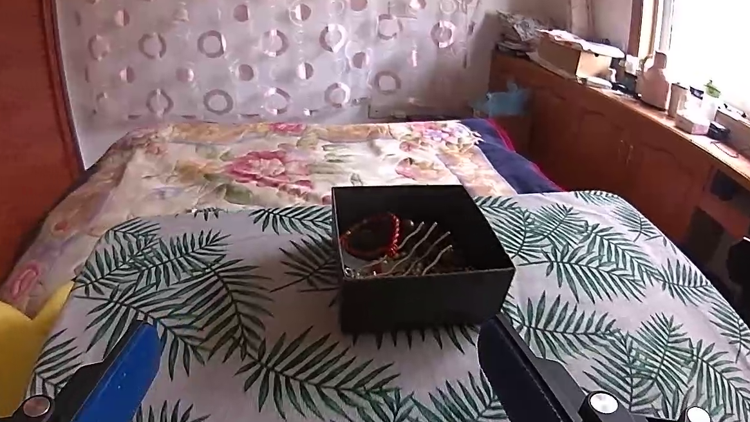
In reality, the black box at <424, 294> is 13.7 cm wide.
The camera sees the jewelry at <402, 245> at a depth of 32.6 cm.
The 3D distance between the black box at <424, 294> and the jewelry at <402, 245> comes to 6.8 cm.
